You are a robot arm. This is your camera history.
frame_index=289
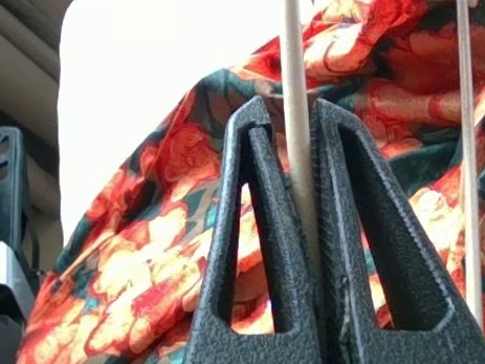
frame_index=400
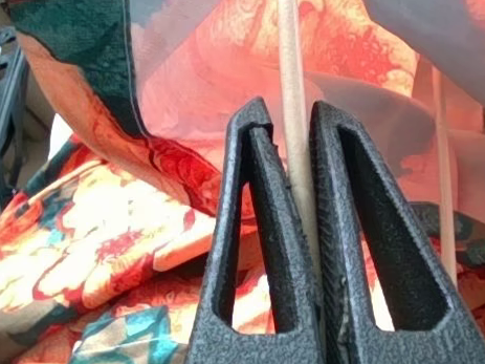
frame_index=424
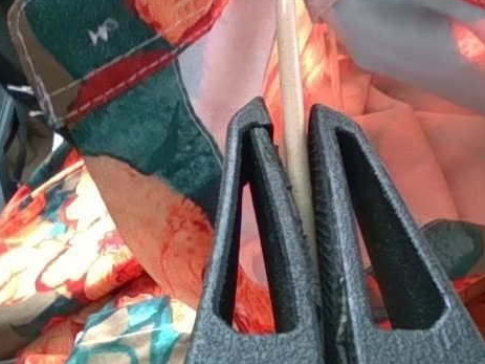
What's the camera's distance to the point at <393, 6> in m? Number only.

0.167

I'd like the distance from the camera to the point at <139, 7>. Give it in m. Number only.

0.141

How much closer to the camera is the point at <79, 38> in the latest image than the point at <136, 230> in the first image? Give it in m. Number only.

0.393

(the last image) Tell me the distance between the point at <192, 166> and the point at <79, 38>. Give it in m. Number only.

0.037

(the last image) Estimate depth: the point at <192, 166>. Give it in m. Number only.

0.151

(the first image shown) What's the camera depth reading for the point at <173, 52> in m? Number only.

0.651

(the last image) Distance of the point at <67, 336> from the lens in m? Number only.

0.354

